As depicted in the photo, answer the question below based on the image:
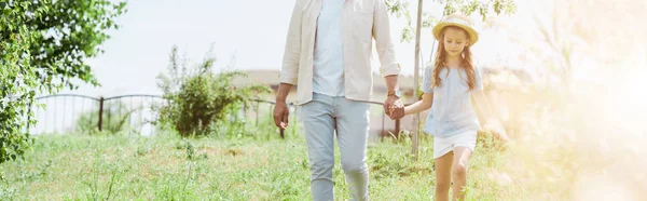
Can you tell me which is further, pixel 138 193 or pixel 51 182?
pixel 51 182

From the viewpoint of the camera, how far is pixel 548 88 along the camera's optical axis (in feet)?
7.16

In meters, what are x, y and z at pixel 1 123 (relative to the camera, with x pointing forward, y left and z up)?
(6.16, 2.97, -0.21)

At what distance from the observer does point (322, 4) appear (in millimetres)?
3814

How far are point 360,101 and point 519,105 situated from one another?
53.7 inches

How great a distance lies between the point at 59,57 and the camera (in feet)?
40.5

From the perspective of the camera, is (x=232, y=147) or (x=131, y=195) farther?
(x=232, y=147)

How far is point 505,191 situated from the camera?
569 cm

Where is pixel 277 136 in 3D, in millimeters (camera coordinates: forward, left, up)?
(15328, 1053, -830)

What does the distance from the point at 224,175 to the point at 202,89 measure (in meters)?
6.98

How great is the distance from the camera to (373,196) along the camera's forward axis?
6.05 meters

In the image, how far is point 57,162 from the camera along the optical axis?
9.32m

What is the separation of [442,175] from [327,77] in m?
1.14

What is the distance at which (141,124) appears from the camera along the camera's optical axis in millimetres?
14969

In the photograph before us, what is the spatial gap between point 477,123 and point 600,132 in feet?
6.77

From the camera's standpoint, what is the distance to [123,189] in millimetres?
6004

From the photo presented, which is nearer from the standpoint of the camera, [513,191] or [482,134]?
[513,191]

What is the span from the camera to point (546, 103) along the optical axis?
7.32 feet

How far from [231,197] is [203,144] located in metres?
4.56

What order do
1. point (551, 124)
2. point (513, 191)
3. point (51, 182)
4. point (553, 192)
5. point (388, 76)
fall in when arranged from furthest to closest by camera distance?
point (51, 182) > point (513, 191) > point (388, 76) > point (553, 192) > point (551, 124)

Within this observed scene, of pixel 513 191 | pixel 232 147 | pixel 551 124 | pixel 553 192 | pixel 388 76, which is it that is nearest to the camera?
pixel 551 124

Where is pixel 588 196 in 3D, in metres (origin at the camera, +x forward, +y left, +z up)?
(2.29, -0.91, -0.33)

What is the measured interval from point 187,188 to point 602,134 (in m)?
3.87
